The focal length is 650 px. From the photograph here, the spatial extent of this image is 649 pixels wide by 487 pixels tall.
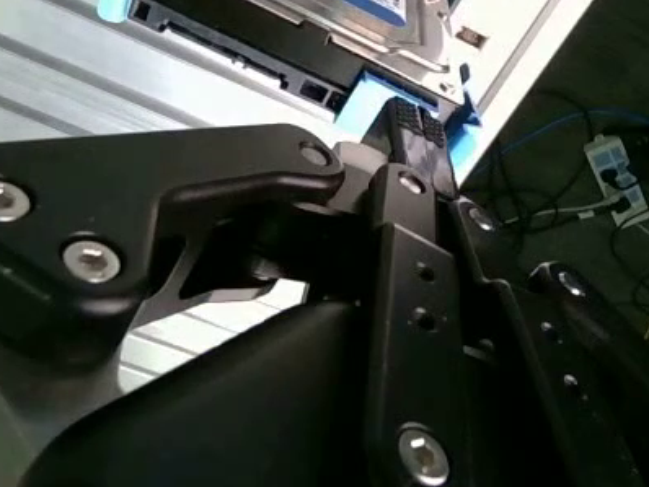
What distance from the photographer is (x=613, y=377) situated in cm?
10.5

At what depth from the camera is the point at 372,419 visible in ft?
0.221

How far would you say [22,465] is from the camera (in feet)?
0.219

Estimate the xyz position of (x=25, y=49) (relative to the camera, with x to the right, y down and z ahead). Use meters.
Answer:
(-0.168, -0.109, 0.363)

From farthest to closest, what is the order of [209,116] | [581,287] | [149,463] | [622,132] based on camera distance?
[622,132] → [209,116] → [581,287] → [149,463]

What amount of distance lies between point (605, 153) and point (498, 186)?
23.2 cm

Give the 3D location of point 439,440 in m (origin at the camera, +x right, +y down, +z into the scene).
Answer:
(0.012, 0.021, 0.069)

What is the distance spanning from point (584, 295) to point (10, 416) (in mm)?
94

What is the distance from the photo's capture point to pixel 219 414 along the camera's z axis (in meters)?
0.069

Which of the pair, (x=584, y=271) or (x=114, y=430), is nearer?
(x=114, y=430)

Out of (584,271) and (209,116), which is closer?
(209,116)

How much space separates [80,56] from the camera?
0.363m

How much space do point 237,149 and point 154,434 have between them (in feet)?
0.172

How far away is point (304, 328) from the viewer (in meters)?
0.086

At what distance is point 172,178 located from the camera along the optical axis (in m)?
0.091

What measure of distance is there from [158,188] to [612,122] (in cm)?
132.8

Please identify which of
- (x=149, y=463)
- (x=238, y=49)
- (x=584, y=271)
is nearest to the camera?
(x=149, y=463)

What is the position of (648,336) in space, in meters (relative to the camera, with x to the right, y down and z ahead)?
(0.810, 0.234, 1.585)

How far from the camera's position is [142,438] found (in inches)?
2.49

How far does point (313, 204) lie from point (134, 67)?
0.287 metres

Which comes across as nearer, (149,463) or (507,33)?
(149,463)

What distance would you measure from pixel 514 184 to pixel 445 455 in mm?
1373

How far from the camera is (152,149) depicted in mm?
94
